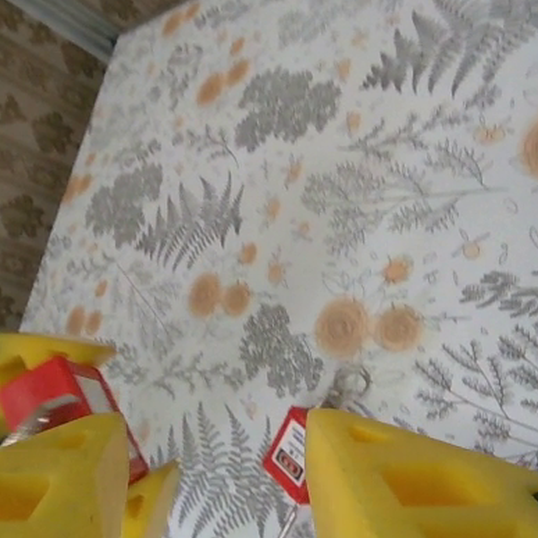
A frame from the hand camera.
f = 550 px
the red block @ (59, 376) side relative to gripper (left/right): Left
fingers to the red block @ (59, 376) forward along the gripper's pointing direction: 0.05 meters
